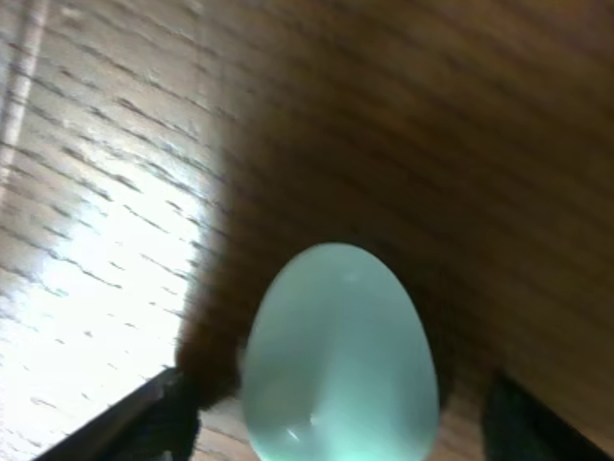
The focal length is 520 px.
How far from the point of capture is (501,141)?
76 millimetres

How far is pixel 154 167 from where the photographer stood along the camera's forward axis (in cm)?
8.2

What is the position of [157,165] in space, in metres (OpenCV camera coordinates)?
(-0.023, -0.010, 0.082)

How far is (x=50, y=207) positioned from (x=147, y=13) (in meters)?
0.035

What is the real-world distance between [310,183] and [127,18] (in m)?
0.035

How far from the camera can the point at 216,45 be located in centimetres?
7.4

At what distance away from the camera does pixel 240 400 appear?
0.100 m

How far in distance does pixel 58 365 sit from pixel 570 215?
3.71 inches

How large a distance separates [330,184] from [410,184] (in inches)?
0.49

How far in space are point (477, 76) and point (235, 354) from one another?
6.2 cm

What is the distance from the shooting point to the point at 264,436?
0.090 meters

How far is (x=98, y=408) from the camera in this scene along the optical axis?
0.103 meters

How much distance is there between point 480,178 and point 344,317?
0.030 m

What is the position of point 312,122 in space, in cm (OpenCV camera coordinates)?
(0.1, -1.6, 7.7)

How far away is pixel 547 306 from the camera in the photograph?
3.39 inches

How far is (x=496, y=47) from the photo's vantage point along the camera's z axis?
0.070 meters

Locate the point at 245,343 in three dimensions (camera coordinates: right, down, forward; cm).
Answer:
(-1.1, 2.0, 9.4)

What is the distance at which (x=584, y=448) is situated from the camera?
0.069 meters
